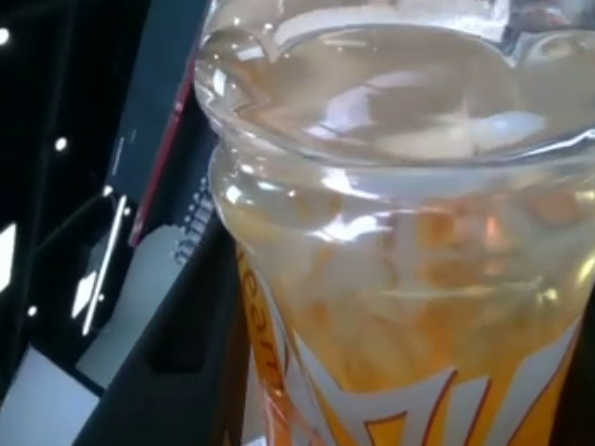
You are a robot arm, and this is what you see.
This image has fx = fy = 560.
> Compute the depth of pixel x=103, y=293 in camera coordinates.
4.32 metres.
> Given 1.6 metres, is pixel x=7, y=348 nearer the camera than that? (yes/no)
No.
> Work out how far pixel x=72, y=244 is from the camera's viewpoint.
3.96 metres or so.
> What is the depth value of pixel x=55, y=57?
3.01 metres, roughly.
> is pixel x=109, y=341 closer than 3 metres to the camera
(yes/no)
No.
